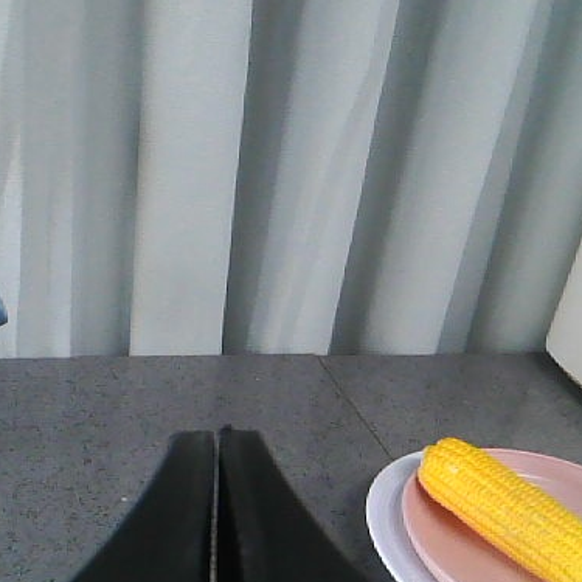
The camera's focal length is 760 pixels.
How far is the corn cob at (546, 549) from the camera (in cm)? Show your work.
Physical size ≈ 4.8 cm
Edge pixels: (530, 572), (573, 514)
Size in the image = √((573 − 530)² + (572 − 514)²) = 72 px
Distance = focal length × physical size / size in the image = 760 × 4.8 / 72 = 50.7 cm
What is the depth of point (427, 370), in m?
0.82
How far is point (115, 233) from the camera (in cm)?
71.9
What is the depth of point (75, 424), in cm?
64.0
